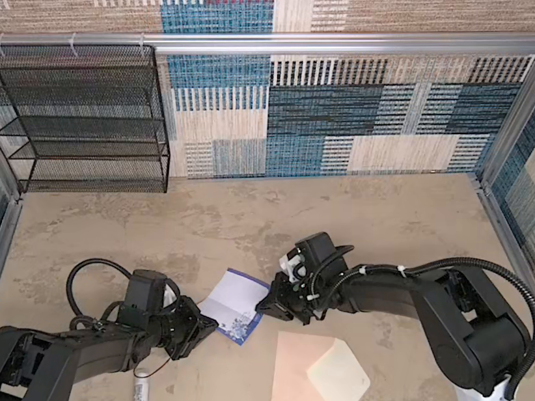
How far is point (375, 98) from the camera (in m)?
1.099
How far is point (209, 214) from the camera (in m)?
1.159
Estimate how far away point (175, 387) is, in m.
0.905
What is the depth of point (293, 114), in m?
1.125
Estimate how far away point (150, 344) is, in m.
0.759
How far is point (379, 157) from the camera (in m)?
1.232
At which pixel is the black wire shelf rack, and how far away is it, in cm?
(69, 116), 111.6 cm
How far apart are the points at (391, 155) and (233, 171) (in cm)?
39.4
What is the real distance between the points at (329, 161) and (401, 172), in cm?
19.7
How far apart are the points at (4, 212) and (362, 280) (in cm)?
91.8
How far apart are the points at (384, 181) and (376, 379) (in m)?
0.517
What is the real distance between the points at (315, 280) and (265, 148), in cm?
47.5
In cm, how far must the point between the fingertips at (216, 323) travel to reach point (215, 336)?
2.4
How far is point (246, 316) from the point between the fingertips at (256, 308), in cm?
2.6
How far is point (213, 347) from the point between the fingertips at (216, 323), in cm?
4.9
